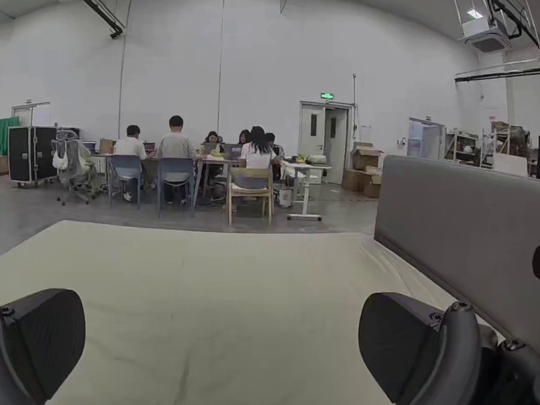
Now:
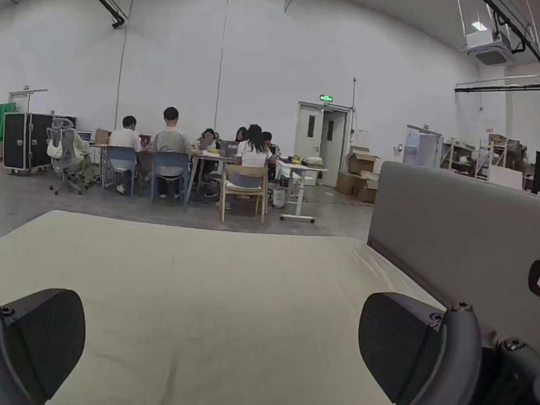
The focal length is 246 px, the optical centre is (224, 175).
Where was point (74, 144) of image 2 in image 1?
[79, 155]
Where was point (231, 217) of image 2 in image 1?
[238, 219]
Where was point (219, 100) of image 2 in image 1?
[221, 104]
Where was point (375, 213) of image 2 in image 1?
[380, 209]
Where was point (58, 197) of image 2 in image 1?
[66, 208]
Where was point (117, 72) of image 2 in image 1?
[118, 82]
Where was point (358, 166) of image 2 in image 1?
[363, 161]
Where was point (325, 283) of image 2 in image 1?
[333, 279]
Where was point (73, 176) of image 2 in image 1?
[79, 187]
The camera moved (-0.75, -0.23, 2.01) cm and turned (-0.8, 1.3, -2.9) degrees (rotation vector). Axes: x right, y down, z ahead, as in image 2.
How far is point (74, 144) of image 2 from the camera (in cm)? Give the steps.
Match in image 1: (79, 155)
Lens distortion: too large to triangulate
Depth by eye ≈ 324.1 cm
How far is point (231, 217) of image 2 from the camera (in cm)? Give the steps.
Match in image 1: (238, 219)
Lens distortion: small
Without the rotation = (238, 219) rotated by (0.8, -1.3, 2.9) degrees = (230, 216)
Shift in x = 230 − 231 = -1 px, too small to triangulate
Depth by eye ≈ 320.8 cm
